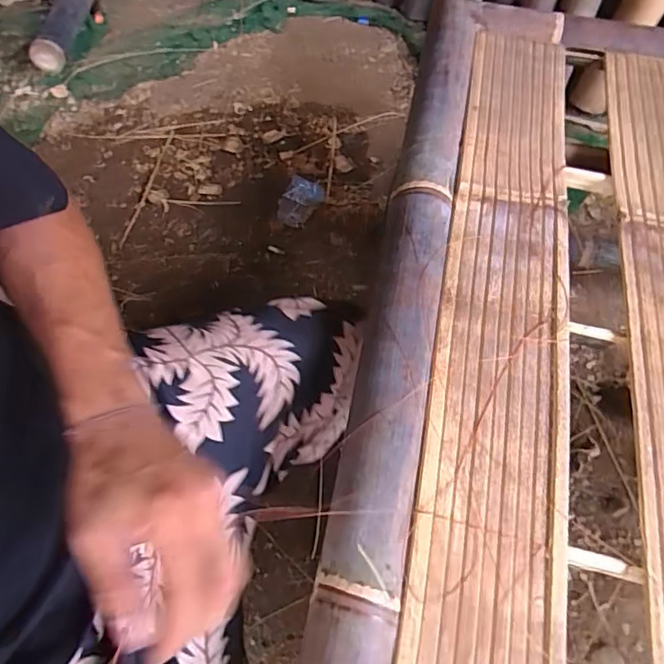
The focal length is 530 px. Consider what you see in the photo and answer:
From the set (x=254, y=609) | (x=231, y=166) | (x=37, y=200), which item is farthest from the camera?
(x=231, y=166)

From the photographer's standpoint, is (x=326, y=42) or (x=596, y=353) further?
(x=326, y=42)

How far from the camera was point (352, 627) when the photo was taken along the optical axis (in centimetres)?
41.8

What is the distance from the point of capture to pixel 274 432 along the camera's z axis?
56.2cm

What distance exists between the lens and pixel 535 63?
2.470 feet

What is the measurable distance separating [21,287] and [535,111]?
65.4cm

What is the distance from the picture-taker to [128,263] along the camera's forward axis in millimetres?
926

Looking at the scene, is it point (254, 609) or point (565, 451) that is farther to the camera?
point (254, 609)

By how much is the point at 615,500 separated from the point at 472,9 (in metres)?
0.735

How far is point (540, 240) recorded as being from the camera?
1.977ft

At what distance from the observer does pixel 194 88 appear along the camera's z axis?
44.49 inches

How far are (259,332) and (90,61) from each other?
94.0 cm

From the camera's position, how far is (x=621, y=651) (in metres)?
0.724

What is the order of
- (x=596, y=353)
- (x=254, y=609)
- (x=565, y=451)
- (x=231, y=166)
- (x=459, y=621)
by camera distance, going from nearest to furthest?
(x=459, y=621), (x=565, y=451), (x=254, y=609), (x=596, y=353), (x=231, y=166)

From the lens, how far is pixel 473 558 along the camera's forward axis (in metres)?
0.460

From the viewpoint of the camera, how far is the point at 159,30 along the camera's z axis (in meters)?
1.209

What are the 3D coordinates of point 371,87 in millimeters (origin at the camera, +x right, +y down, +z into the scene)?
(87, -549, 1175)

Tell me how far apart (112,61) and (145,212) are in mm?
431

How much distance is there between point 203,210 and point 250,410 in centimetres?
56.4

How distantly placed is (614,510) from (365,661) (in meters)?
0.532

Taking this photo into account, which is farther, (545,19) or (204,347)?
(545,19)

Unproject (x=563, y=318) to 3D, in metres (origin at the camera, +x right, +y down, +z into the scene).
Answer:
(0.233, -0.015, 0.558)

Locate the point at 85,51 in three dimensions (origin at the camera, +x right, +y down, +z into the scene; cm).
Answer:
(-58.0, -66.0, 118.7)
